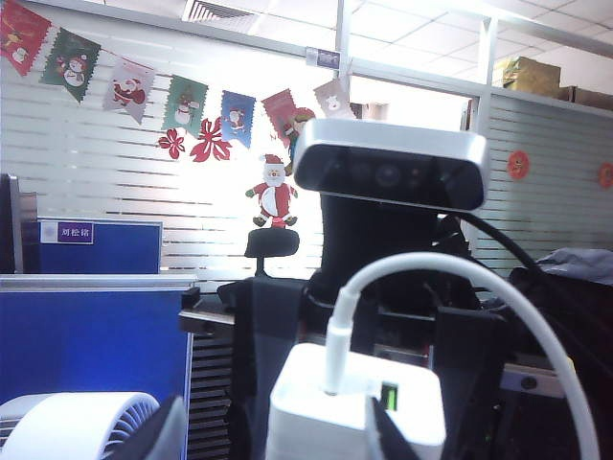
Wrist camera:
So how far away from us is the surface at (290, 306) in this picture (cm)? approximately 17.2cm
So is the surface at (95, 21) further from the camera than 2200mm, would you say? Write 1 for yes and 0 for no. 0
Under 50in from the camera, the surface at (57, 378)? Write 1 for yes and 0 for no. 1
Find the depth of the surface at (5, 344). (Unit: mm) approximately 616mm
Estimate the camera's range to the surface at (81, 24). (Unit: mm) approximately 1203mm
